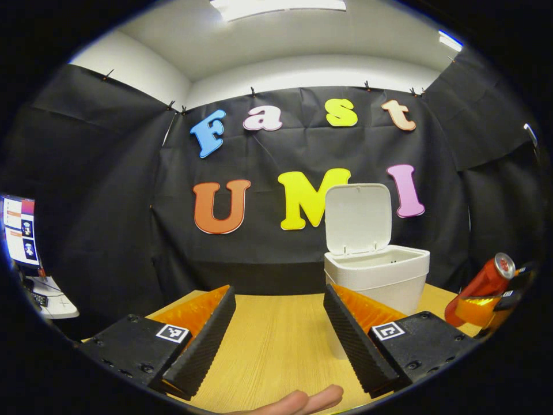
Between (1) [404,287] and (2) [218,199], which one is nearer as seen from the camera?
(1) [404,287]

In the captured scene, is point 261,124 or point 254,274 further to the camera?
point 261,124

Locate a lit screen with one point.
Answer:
[21, 229]

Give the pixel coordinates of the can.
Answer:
(485, 282)

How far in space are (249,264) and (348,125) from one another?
903 mm

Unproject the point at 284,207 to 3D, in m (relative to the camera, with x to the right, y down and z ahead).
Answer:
(0.035, -0.002, 0.772)

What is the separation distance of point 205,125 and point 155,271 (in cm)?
96.6

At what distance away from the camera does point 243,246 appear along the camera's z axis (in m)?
0.745

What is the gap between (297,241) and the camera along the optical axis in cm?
71.9

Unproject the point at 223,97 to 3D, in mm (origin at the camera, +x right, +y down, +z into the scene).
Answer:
(-380, -898, 1058)

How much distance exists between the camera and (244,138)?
0.899 meters

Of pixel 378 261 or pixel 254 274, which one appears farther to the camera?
pixel 254 274

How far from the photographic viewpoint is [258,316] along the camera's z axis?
18.54 inches

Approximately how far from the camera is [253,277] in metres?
0.695

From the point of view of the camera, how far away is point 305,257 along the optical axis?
686 millimetres

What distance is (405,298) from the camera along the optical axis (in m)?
0.223

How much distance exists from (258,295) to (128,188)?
825mm

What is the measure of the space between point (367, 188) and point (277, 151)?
551mm

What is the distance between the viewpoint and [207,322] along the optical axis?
0.084 meters

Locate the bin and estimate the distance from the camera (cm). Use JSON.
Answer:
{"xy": [376, 276], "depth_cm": 23.0}
